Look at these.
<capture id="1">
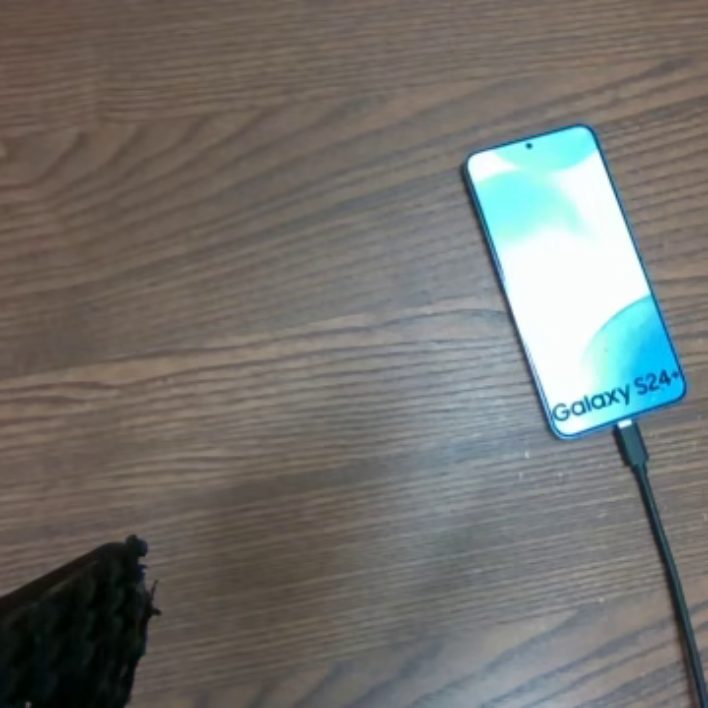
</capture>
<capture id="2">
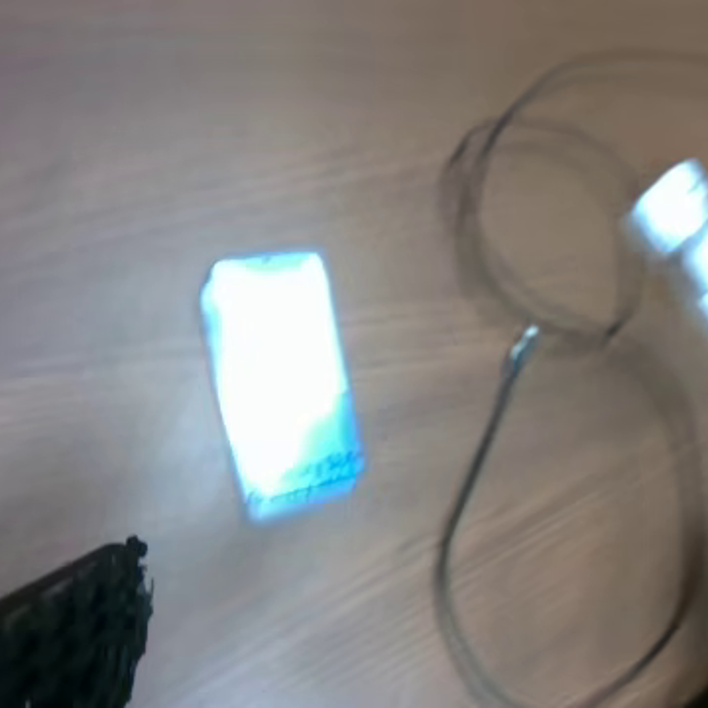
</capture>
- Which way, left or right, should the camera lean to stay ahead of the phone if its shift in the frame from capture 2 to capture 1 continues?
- Right.
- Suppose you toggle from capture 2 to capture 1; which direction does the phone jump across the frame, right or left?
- Right.
